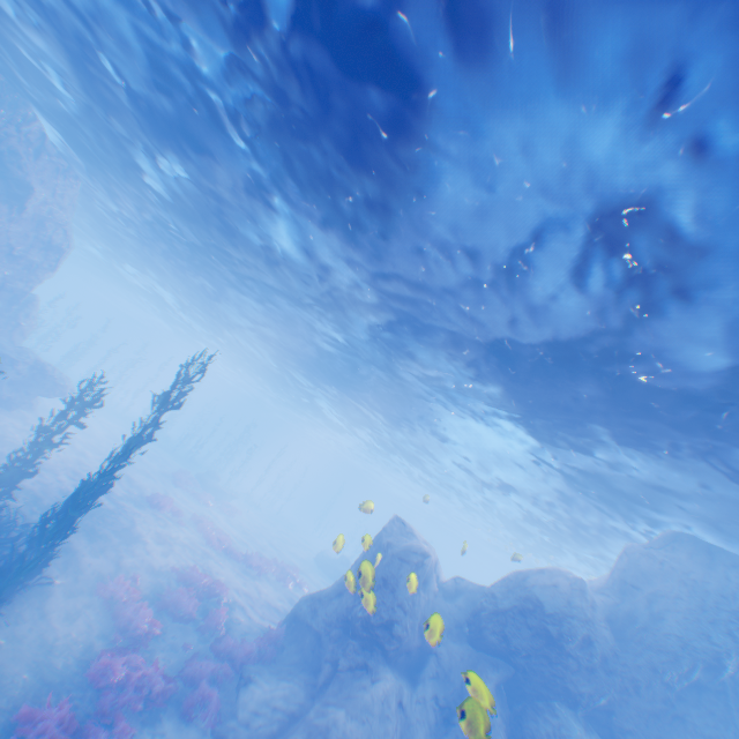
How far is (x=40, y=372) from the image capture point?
22.0m

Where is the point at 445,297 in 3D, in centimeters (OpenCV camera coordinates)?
(233, -222, 1138)

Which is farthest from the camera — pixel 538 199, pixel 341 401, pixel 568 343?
pixel 341 401

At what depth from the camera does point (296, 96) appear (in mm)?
8359

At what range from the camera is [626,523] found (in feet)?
59.5

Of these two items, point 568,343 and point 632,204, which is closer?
point 632,204

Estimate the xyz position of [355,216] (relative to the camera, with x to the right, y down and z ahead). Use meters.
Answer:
(-0.42, -4.41, 10.64)

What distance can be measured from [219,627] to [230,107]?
17.9 meters

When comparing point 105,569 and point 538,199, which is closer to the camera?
point 538,199

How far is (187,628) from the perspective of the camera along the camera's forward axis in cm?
1402

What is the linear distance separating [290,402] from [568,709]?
41841mm

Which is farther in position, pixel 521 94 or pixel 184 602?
pixel 184 602

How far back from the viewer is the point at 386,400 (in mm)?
23828

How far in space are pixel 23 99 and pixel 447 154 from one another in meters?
21.3

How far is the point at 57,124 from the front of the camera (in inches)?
676

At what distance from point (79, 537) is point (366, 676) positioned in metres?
12.0

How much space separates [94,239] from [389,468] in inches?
1570

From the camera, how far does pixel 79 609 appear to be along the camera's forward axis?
39.5 ft

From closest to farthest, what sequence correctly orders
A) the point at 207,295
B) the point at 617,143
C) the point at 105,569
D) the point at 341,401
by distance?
the point at 617,143, the point at 105,569, the point at 207,295, the point at 341,401

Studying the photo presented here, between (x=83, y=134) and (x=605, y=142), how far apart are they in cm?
2079

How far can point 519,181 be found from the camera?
7.09m

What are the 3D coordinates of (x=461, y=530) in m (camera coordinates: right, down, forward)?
(14.95, 26.24, 60.19)

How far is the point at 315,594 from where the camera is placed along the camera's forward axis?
15102 mm
